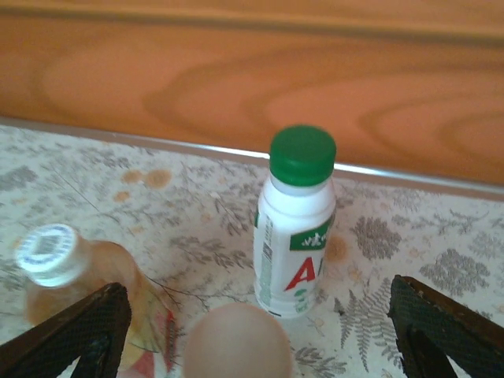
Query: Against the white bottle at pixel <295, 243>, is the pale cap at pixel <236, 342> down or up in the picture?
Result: Down
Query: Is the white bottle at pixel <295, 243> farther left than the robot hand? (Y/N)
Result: N
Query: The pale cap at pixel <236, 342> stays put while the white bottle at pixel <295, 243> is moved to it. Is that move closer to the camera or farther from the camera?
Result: Closer
